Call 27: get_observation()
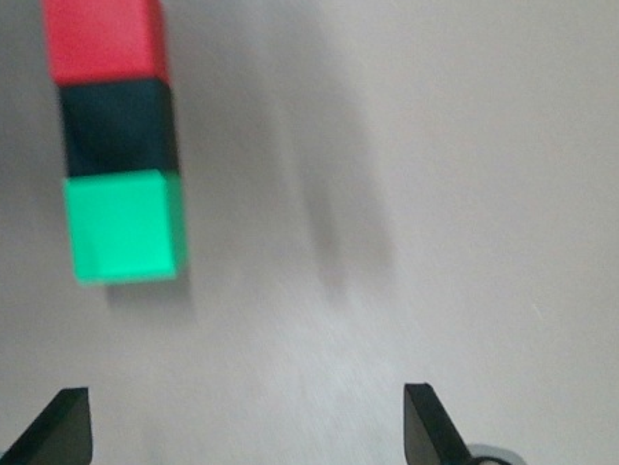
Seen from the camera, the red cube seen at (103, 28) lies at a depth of 17.4 centimeters.
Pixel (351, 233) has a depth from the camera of 22.7 centimeters.
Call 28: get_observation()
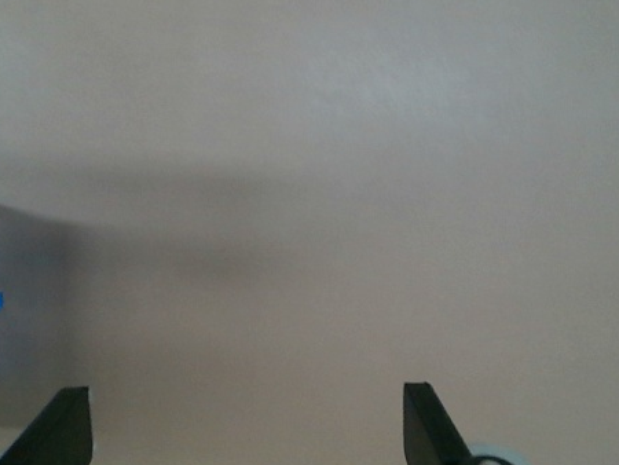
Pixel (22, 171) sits 59.7 centimeters from the camera.
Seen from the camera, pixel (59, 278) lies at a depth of 62.4 centimeters.
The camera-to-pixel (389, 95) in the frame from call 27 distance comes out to 22.2 centimeters.
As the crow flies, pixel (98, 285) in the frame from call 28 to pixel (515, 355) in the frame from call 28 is 50.0 centimeters.
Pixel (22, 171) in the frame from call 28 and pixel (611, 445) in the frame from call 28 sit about 77.1 centimeters from each other.
